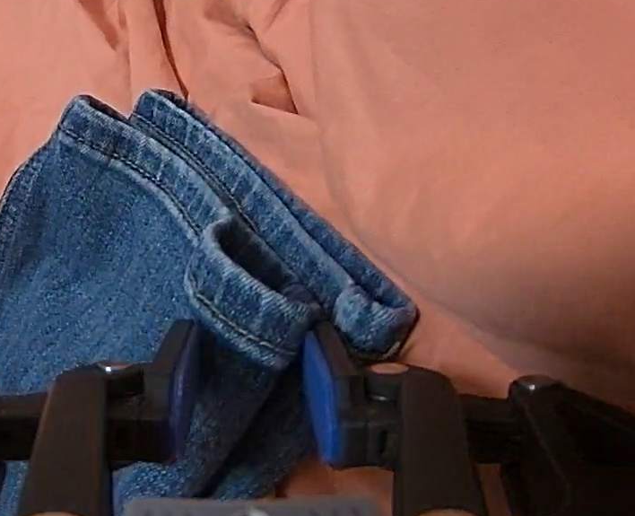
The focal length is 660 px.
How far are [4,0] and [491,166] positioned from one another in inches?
17.10

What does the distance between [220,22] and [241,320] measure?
176 mm

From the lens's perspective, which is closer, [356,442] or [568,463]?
[568,463]

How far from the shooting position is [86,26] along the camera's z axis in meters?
0.320

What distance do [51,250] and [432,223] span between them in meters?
0.176

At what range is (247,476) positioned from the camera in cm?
15.3

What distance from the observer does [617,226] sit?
2.89 inches

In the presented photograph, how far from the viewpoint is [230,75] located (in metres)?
0.249

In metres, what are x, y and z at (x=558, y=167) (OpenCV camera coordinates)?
(0.031, -0.011, 0.082)

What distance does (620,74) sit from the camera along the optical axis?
0.072 metres

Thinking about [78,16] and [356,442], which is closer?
[356,442]

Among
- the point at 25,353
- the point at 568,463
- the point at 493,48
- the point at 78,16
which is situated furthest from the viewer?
the point at 78,16

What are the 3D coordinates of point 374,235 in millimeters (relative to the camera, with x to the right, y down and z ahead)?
(10, -4, 121)

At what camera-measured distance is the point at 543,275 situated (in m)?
0.087

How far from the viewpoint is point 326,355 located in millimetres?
115

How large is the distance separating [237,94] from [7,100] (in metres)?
0.199

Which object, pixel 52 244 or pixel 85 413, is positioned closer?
pixel 85 413

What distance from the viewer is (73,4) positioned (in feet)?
1.090

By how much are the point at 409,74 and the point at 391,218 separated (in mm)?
25

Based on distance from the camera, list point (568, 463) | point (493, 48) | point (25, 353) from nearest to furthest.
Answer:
point (568, 463)
point (493, 48)
point (25, 353)

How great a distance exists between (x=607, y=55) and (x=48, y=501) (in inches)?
3.16

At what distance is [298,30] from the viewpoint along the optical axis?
0.223 m

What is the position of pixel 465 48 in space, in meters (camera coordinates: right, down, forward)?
(0.023, -0.031, 0.096)
